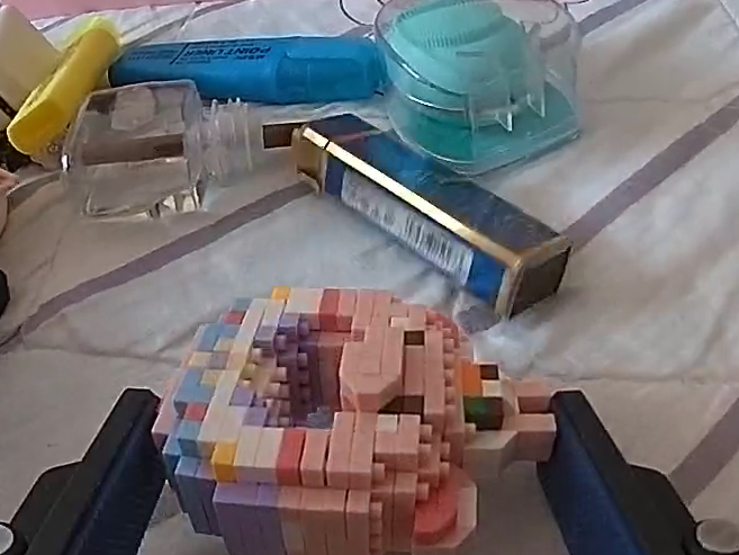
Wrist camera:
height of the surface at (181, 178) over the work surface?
Approx. 0.000 m
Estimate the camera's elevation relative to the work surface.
Approx. 0.123 m
